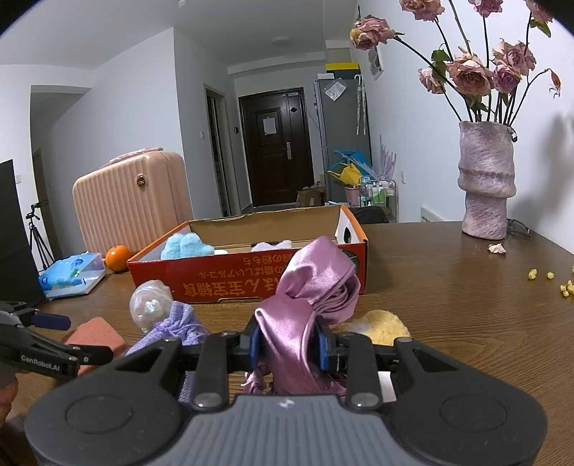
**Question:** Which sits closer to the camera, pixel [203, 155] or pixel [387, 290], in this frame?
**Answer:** Pixel [387, 290].

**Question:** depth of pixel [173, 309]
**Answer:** 9.4 in.

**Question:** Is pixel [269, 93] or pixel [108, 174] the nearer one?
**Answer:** Pixel [108, 174].

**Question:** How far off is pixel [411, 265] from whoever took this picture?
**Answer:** 15.1 in.

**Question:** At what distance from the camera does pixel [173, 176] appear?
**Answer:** 21.4 in.

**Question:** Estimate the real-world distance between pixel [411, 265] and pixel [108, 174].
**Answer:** 25.2 in.

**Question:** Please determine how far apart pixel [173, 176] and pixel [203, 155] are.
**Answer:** 109.4 in.

